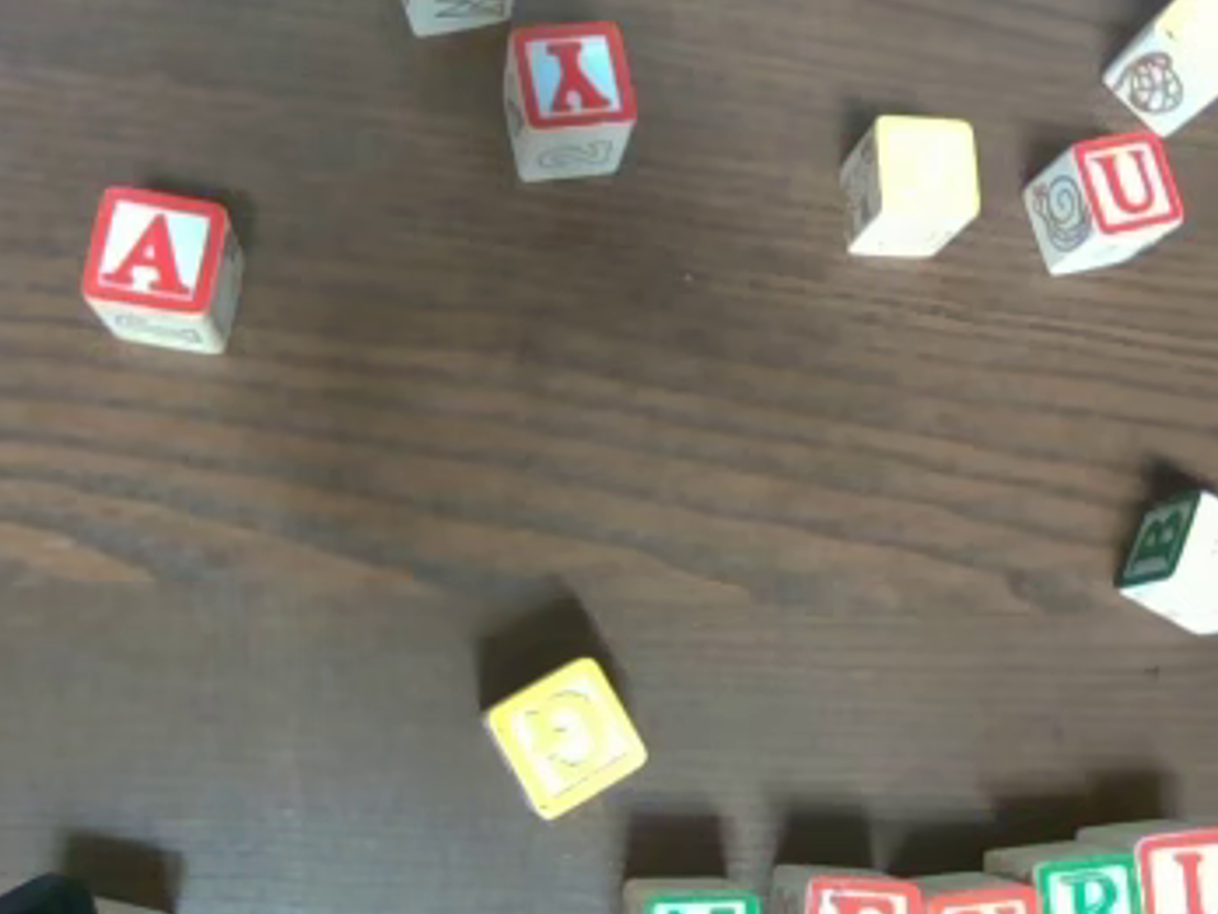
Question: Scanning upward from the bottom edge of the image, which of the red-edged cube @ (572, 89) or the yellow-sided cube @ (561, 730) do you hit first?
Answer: The yellow-sided cube

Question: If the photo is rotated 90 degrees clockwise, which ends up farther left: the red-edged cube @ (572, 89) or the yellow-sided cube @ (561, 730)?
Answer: The yellow-sided cube

